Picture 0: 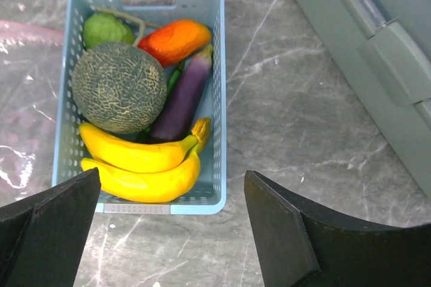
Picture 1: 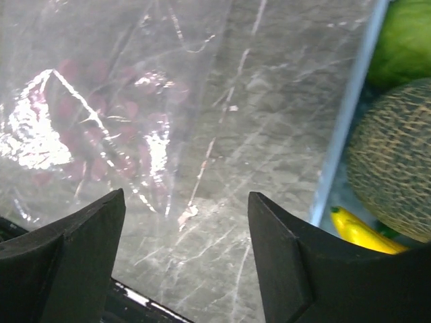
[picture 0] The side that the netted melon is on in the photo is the left.
